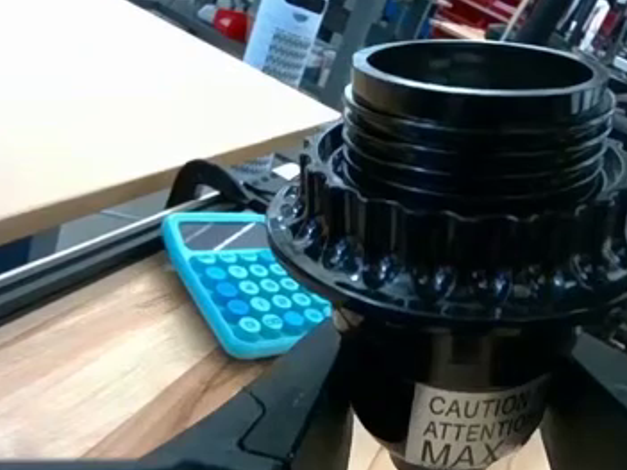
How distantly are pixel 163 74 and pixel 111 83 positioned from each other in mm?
119

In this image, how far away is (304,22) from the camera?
1555mm

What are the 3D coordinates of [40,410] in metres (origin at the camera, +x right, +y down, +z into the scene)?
(-0.151, 0.098, 0.345)

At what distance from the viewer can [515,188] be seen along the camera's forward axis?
0.230ft

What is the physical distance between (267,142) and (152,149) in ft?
0.639

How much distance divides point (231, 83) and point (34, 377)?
2.305 feet

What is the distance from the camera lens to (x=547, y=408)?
3.44 inches

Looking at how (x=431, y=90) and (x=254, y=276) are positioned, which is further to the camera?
(x=254, y=276)

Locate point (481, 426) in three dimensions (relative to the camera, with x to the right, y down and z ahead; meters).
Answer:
(0.025, 0.028, 0.083)

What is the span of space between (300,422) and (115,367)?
1.149ft

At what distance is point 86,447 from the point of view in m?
0.333

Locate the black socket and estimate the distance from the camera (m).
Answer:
(476, 147), 0.069 m

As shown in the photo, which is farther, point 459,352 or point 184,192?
point 184,192

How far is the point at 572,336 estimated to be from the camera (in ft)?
0.275

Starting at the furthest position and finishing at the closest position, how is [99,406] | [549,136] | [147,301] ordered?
1. [147,301]
2. [99,406]
3. [549,136]

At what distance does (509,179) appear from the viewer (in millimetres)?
70

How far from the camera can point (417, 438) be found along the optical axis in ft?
0.283

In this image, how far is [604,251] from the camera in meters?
0.074
